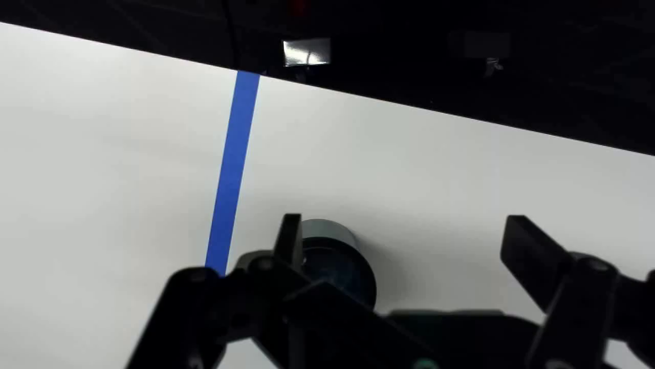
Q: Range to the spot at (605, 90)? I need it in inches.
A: Estimated at 51 in.
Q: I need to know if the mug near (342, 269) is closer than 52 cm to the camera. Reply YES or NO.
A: YES
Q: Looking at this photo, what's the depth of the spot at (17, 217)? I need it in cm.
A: Somewhere near 41 cm.
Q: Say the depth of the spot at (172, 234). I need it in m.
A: 0.41 m or so.
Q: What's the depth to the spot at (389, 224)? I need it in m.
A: About 0.42 m.
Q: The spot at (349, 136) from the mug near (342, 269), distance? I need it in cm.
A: About 15 cm, straight-line.
